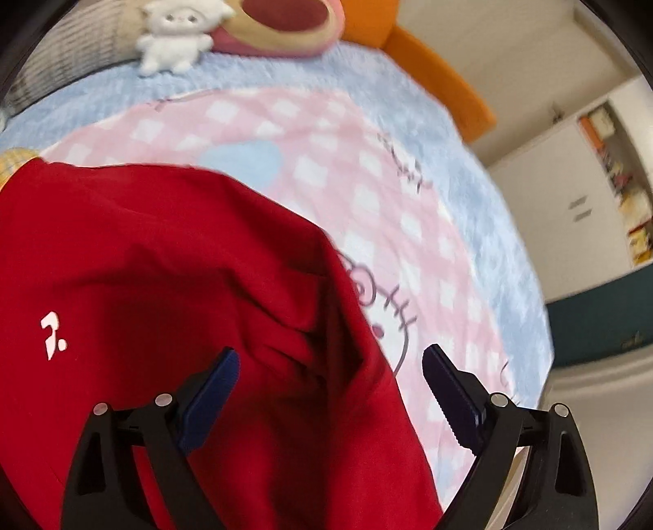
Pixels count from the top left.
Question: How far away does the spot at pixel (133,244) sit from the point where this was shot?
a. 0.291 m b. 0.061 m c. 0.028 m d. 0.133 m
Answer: d

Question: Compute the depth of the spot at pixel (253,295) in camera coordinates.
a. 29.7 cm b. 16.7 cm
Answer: b

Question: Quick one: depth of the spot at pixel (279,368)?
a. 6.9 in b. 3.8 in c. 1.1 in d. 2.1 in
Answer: a

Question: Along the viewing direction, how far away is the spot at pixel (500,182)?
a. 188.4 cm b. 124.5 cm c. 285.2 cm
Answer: b

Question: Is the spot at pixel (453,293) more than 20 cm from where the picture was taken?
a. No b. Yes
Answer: b

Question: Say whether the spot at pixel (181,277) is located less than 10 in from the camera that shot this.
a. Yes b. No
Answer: a

